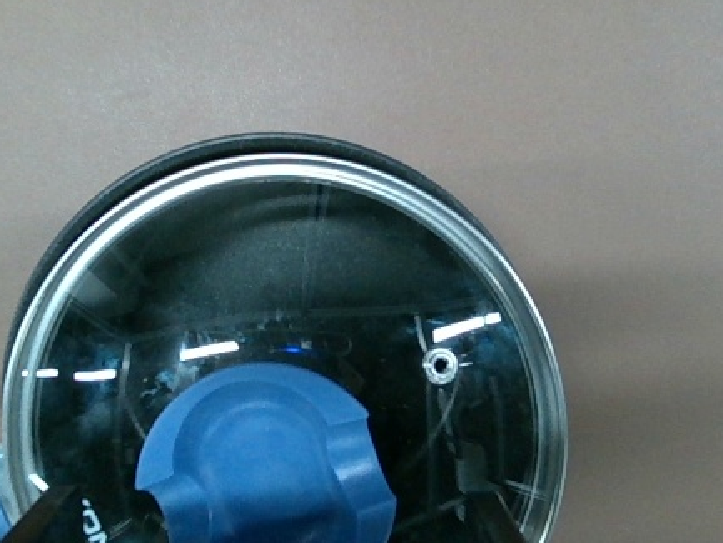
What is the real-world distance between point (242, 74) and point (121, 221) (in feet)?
0.35

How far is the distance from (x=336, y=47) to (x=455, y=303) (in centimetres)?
13.0

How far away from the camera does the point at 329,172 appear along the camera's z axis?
0.19 meters

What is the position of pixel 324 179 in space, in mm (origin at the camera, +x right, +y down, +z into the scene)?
(-11, -27, 189)

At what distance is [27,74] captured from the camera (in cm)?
26.1

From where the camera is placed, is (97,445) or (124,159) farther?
(124,159)

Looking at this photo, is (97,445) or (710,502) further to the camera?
(710,502)

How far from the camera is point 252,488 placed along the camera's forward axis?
157mm

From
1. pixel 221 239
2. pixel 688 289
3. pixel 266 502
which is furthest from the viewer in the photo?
pixel 688 289

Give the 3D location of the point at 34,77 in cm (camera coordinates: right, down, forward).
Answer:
(-13.8, -8.2, 26.1)

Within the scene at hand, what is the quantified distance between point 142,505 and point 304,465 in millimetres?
66

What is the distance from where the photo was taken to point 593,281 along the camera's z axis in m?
0.29

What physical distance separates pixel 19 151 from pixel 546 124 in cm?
22.5

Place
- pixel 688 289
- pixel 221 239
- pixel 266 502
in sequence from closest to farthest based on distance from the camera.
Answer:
pixel 266 502 < pixel 221 239 < pixel 688 289

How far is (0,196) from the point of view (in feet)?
0.87

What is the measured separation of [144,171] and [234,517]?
10.0 centimetres

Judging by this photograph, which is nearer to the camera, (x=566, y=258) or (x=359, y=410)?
(x=359, y=410)

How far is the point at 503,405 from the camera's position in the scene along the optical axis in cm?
20.4

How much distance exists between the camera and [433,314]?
20.2cm

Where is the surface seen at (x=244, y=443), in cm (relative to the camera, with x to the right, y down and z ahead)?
(-2.9, 4.2, 15.7)

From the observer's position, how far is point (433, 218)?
7.75 inches

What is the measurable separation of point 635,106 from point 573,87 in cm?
2.8

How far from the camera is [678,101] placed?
0.28 metres
